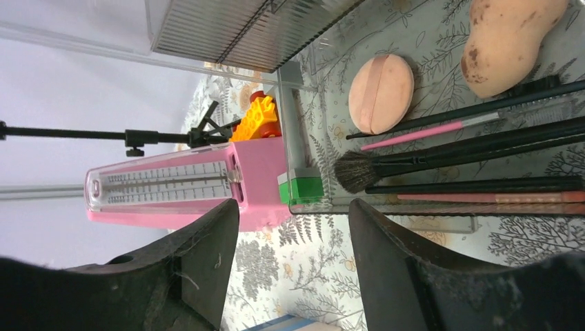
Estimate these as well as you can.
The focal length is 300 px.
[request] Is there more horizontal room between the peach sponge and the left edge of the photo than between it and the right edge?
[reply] yes
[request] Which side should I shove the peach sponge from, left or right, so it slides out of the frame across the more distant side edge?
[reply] right
